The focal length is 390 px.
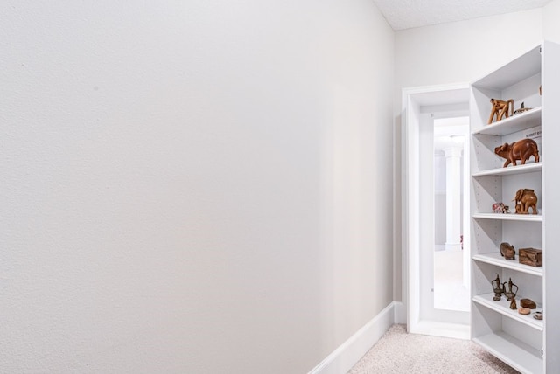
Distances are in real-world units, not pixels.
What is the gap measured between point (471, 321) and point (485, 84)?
1614mm

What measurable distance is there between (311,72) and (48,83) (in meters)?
1.39

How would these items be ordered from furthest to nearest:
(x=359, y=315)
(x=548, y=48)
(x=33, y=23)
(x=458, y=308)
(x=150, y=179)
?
1. (x=458, y=308)
2. (x=359, y=315)
3. (x=548, y=48)
4. (x=150, y=179)
5. (x=33, y=23)

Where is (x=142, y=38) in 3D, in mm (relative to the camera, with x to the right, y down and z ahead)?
(-373, -402, 1045)

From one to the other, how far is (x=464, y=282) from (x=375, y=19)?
234cm

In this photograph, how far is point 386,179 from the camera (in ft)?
10.5

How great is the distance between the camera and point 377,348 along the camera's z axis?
109 inches

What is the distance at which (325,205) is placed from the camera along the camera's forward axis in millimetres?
2127

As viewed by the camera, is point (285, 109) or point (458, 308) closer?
point (285, 109)

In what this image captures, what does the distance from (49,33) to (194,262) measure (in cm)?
73

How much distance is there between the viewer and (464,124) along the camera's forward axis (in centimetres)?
333

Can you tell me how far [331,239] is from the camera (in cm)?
218

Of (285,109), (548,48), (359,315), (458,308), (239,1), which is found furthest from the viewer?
(458,308)

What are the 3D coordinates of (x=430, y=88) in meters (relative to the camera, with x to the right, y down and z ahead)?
(1.25, -0.82, 3.21)

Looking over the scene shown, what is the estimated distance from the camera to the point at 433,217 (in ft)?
11.0

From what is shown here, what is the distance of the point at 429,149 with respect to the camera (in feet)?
11.0

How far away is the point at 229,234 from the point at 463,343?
232cm

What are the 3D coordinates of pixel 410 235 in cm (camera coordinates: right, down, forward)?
(109, 40, 321)

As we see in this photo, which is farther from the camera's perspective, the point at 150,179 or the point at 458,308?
the point at 458,308

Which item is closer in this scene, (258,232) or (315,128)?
(258,232)

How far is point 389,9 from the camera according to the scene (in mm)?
3109

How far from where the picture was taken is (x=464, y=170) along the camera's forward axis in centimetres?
316

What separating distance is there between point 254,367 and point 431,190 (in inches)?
96.2
